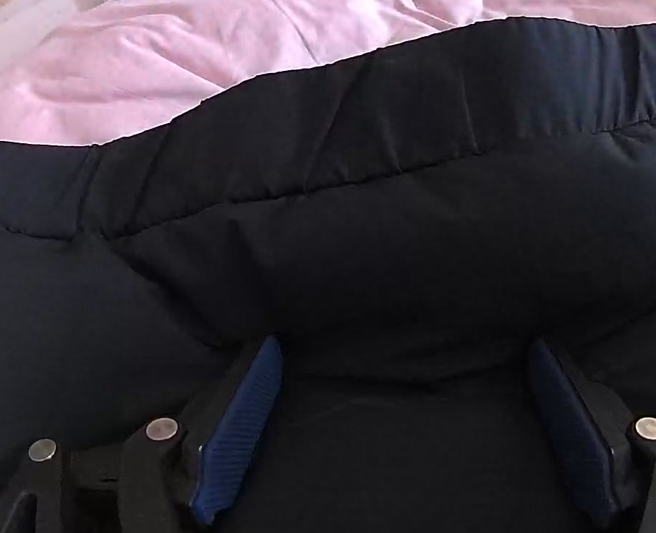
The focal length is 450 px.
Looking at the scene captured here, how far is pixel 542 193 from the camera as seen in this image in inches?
3.77

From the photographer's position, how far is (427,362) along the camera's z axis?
106 mm

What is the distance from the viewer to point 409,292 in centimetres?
10.2

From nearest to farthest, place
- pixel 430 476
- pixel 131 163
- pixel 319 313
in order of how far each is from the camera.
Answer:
pixel 430 476, pixel 319 313, pixel 131 163

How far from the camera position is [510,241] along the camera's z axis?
9.6 cm

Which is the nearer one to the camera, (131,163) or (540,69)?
(540,69)

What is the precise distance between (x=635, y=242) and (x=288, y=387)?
95 millimetres

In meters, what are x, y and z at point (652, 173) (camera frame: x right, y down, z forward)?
(0.084, -0.023, 0.092)

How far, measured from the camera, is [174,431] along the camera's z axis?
3.04 inches

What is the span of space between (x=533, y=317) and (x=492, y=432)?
3.0 cm

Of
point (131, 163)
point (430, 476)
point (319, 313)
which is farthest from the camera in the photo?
point (131, 163)

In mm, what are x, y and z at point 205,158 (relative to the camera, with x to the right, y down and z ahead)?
(-36, -30, 123)

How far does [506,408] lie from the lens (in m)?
0.10

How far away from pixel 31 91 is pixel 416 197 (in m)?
0.34

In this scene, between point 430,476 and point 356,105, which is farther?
point 356,105

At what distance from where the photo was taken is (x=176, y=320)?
0.12 meters

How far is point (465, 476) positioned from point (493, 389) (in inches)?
1.03

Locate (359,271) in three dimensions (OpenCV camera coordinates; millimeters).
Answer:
(7, 1, 103)

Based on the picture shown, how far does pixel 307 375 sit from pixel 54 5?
55.7 cm

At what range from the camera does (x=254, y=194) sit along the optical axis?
0.382 feet

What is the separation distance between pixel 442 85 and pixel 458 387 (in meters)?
0.08

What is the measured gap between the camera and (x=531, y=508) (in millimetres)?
74

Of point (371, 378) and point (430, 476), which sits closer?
point (430, 476)
